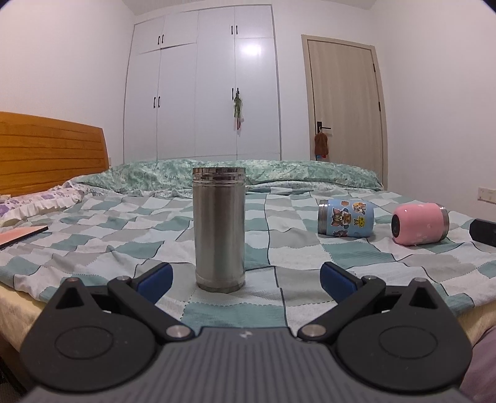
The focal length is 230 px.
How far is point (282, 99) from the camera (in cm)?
216.9
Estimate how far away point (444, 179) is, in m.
1.37
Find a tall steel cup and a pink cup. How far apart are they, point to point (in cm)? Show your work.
Tall steel cup: at (217, 188), depth ≈ 25.1 cm
Pink cup: at (424, 223), depth ≈ 34.1 cm
Difference in the image plane ≈ 36.8 cm
Depth difference = 34.1 − 25.1 = 9.0 cm
Straight-line distance = √(difference in the image plane² + depth difference²) = √(36.8² + 9.0²) = 37.9 cm
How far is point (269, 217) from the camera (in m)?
0.62
